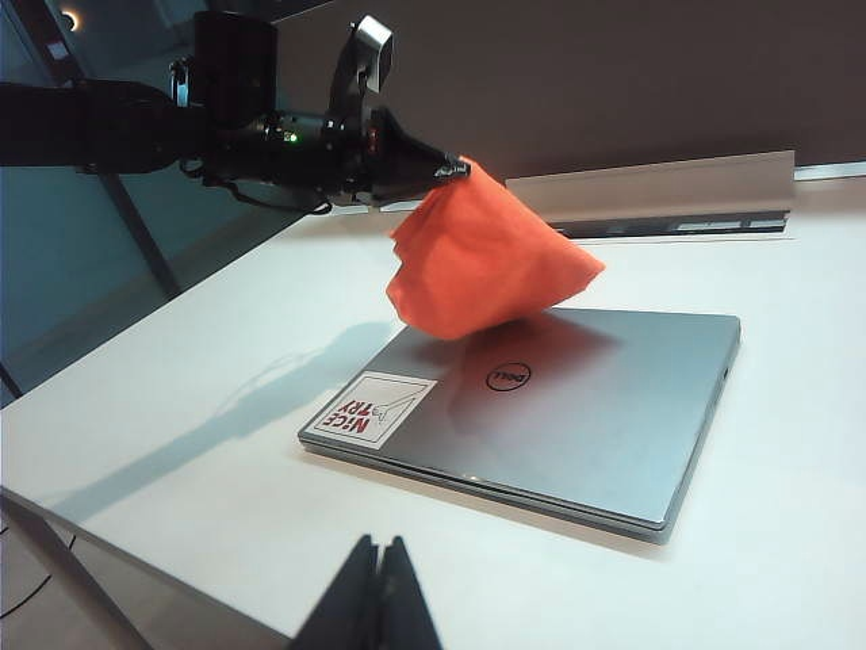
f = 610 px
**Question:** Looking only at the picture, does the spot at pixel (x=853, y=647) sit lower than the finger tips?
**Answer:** yes

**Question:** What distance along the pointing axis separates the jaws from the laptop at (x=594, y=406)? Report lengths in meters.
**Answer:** 0.303 m

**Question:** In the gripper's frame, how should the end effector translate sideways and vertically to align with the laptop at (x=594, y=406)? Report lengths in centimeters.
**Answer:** right by 11.9 cm; down by 21.5 cm

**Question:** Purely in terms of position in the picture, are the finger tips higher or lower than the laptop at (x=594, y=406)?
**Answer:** lower

